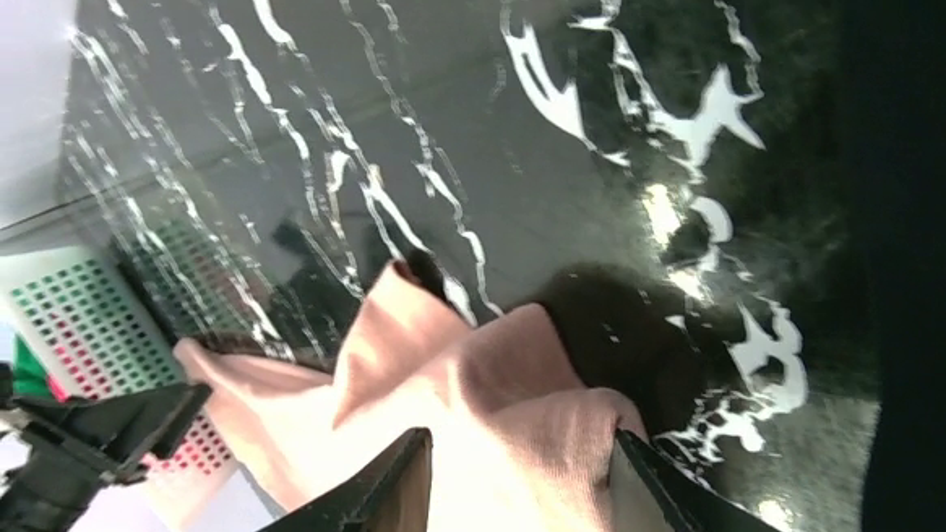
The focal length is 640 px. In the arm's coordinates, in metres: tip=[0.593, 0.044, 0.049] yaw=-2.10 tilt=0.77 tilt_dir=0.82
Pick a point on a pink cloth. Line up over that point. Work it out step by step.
Pink cloth: at (539, 505)
Going straight down, the gripper lands at: (543, 416)
Gap right in the image: about 0.005 m
Gap up in the image: about -0.024 m
Image right, in the arm's axes = (cos(yaw), sin(yaw)) = (cos(-2.10), sin(-2.10)) = (-0.505, -0.863)
Image up, in the arm's axes = (-sin(yaw), cos(yaw)) = (0.863, -0.505)
Move = gap right * image right + gap up * image up = 0.005 * (-0.505, -0.863) + (-0.024) * (0.863, -0.505) = (-0.023, 0.008) m
Target = tip + move = (0.593, 0.044) + (-0.023, 0.008) = (0.570, 0.052) m
Distance to move = sqrt((-0.023)^2 + 0.008^2) = 0.024 m
Lined up before moving (within 0.02 m)? 0.024 >= 0.02, so no
